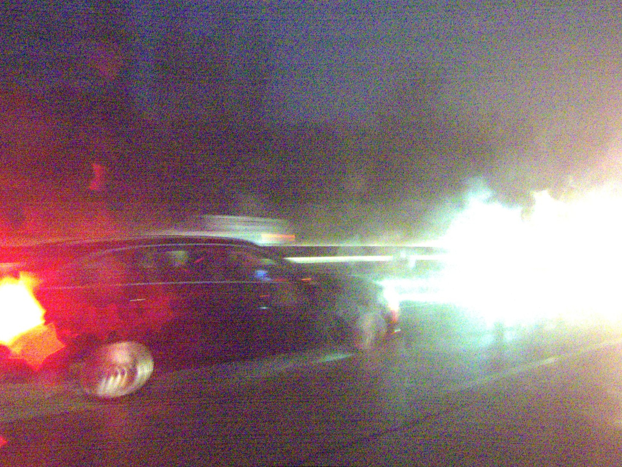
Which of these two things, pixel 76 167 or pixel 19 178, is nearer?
pixel 19 178

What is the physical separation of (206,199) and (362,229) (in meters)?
12.7

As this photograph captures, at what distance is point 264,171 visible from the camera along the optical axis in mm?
27444

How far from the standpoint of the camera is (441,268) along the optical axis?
13.1m

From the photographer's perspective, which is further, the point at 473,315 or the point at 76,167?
the point at 76,167

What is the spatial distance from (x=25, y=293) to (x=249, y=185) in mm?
25017

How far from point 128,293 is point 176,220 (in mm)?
24288

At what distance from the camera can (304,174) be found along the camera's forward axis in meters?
29.9

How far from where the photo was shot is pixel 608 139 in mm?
21067

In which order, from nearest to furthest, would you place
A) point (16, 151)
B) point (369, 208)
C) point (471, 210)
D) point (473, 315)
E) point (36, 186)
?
point (473, 315)
point (16, 151)
point (36, 186)
point (369, 208)
point (471, 210)

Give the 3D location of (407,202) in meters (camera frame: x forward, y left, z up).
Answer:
(35.34, -9.01, 2.73)

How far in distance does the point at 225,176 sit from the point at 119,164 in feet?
21.8

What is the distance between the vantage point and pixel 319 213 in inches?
1106

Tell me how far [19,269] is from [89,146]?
25.2 metres

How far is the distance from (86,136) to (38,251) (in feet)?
83.3

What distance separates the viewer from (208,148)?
93.7 ft

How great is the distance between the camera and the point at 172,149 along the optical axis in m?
26.3

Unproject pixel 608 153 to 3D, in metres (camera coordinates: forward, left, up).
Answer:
(21.23, -16.80, 4.32)

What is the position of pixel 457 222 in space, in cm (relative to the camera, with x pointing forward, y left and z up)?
(3831, -1482, 110)

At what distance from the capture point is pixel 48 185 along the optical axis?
1009 inches

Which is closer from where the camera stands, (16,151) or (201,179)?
(16,151)

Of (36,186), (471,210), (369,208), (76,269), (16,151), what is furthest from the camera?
(471,210)

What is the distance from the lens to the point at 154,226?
77.1 feet
